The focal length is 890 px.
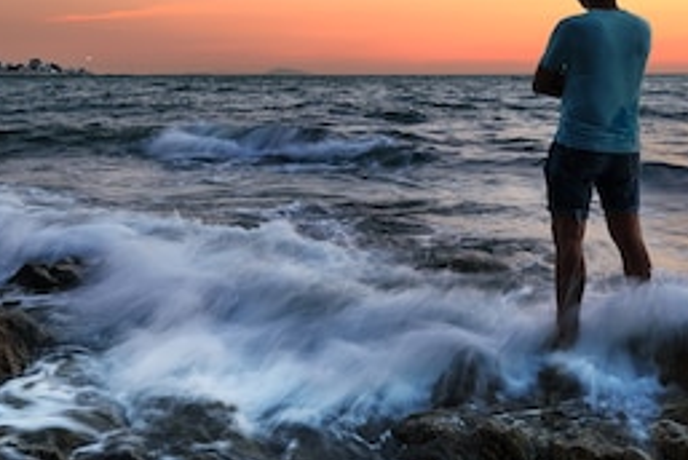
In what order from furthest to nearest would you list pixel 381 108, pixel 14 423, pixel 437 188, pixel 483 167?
pixel 381 108 → pixel 483 167 → pixel 437 188 → pixel 14 423

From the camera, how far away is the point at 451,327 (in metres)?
5.46

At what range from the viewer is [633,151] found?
528cm

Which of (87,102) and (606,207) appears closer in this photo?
(606,207)

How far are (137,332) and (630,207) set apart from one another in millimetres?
3098

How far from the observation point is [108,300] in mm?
6223

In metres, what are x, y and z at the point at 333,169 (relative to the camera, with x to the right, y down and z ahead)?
(-0.22, -1.09, 16.17)

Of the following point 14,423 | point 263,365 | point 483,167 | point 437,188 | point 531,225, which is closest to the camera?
point 14,423

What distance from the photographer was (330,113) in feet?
103

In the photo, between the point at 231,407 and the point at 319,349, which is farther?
the point at 319,349

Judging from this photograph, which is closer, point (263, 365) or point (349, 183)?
point (263, 365)

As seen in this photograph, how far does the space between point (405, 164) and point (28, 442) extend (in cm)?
1343

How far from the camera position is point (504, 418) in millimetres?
4214

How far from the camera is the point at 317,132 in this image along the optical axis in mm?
20506

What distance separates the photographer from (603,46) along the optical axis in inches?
198

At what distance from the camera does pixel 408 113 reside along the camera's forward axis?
1250 inches

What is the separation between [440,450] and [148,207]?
7358 millimetres

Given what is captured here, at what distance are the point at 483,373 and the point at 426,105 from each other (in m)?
35.9

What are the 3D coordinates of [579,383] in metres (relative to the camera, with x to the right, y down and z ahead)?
(1.21, 0.80, 4.77)

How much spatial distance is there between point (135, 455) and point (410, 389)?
167 cm

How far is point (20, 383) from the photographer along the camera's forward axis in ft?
15.0

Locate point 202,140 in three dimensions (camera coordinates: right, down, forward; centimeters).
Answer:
(-332, -208, 2046)

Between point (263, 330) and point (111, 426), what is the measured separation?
1.71 metres
